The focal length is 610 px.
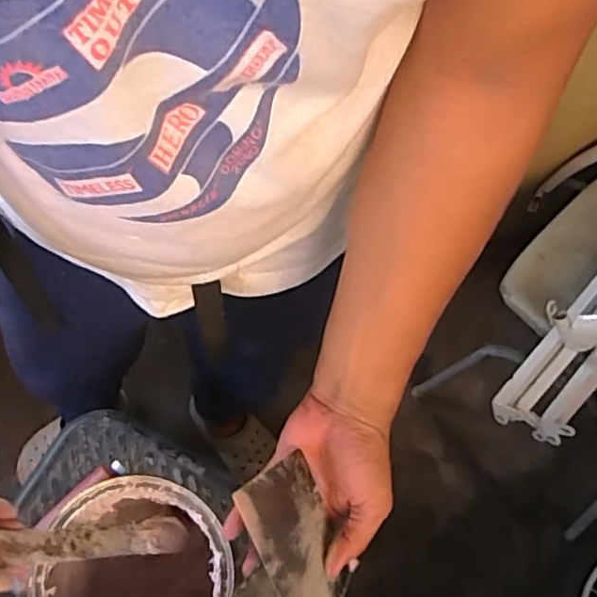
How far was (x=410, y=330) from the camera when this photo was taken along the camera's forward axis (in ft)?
1.407

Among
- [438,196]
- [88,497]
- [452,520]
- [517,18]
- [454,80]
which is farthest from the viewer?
[452,520]

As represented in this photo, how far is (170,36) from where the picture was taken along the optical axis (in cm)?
26.7

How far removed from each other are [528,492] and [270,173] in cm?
118.2

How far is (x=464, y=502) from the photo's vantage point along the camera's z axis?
4.328ft

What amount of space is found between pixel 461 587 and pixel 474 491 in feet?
0.680

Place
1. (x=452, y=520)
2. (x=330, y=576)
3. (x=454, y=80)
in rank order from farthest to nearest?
(x=452, y=520) > (x=330, y=576) > (x=454, y=80)

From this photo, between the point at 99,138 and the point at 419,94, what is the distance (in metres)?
0.183

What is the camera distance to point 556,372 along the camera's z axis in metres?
0.952

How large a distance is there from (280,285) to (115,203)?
0.220m

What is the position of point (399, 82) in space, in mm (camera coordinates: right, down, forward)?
(57, -123, 380)

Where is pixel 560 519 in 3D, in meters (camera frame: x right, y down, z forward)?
(0.540, 0.462, 1.264)

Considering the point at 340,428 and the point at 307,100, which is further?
the point at 340,428

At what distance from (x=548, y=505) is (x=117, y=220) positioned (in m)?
1.228

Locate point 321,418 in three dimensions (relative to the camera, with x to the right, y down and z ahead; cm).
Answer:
(1.6, 9.2, 45.3)

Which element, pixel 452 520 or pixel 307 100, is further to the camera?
pixel 452 520

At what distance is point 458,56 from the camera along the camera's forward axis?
33.8 centimetres

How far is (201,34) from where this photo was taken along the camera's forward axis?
10.53 inches

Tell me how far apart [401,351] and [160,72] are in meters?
0.248

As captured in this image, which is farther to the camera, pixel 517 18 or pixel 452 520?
pixel 452 520

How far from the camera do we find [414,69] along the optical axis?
369 mm

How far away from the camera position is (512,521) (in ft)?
4.208

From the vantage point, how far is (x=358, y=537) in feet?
1.423
